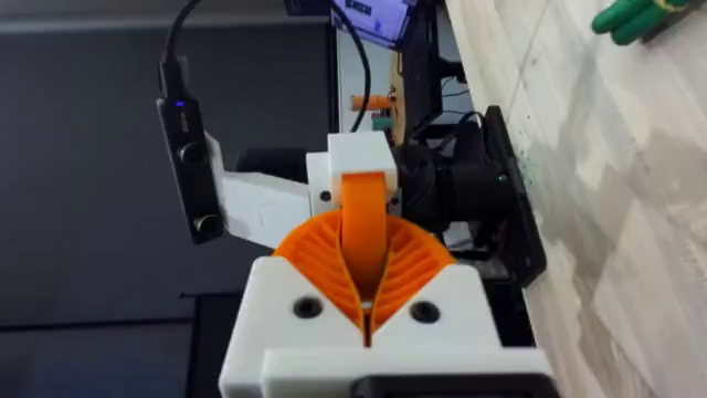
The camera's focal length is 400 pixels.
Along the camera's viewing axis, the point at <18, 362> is 55.3 inches out.
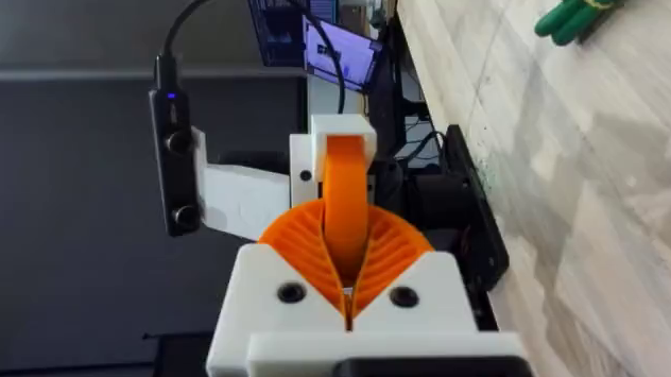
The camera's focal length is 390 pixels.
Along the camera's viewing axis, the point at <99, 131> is 66.8 inches out.
